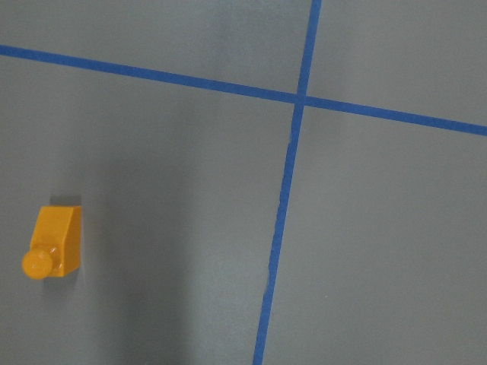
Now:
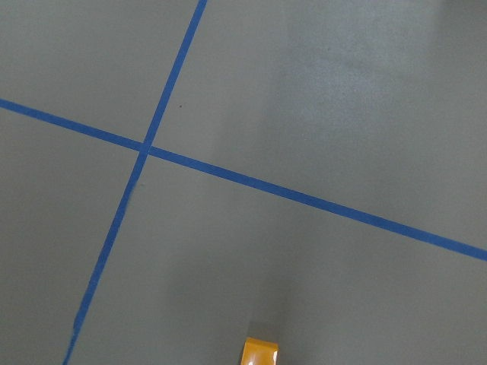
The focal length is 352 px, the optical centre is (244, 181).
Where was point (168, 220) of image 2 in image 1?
out of view
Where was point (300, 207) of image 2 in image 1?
[85, 73]
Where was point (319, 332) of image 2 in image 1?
[120, 189]
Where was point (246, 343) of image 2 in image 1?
[43, 208]
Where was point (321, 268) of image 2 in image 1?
[114, 130]
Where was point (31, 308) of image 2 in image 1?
out of view
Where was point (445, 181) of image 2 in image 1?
[222, 27]
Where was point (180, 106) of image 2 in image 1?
out of view
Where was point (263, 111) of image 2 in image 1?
out of view
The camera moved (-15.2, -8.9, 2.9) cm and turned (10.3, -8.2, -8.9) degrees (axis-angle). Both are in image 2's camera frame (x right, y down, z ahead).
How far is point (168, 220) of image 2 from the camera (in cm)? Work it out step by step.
In image 1: out of view, so can't triangulate
Estimated depth ≈ 37.3 cm
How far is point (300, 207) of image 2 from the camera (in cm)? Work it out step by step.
In image 1: (85, 73)
Lens distortion: small
With the camera's turn undone = (85, 73) rotated by (-10.3, 8.2, 8.9) degrees = (159, 125)
Shift in x = 159 - 300 = -141 px
Pixels from centre = 159 - 244 = -85 px
Depth = (focal length * move right - pixels from centre * move ahead) / shift = (352 * (-15.2) - (-85) * 2.9) / (-141) = (-5350.4 - (-246.5)) / (-141) = -5103.9 / (-141) = 36.2 cm
